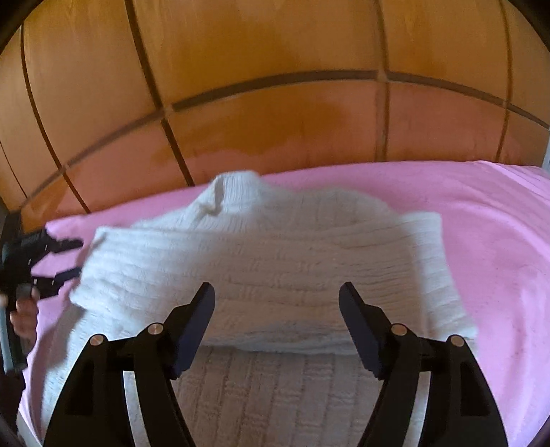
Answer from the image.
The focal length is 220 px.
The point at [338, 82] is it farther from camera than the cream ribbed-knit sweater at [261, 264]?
Yes.

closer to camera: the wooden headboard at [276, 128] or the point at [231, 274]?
The point at [231, 274].

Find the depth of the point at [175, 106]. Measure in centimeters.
32.7 centimeters.

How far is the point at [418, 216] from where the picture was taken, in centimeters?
18.9 centimeters.

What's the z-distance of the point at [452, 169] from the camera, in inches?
12.4 inches.

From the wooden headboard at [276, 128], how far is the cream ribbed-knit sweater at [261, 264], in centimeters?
26.7 centimeters.

